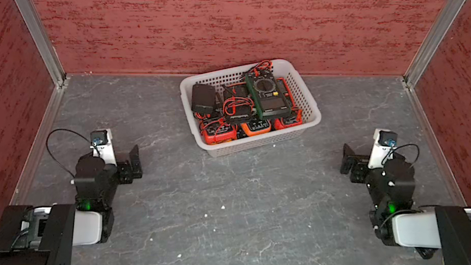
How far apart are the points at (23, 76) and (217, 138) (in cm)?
58.8
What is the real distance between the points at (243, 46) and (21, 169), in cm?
75.2
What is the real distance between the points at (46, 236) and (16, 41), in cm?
72.7
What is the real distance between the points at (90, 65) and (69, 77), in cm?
8.0
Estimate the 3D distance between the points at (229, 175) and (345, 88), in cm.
50.9
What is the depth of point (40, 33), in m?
1.107
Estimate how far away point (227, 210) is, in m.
0.937
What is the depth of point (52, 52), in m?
1.182
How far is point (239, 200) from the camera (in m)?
0.954
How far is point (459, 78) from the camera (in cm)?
103.8
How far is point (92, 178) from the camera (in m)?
0.711
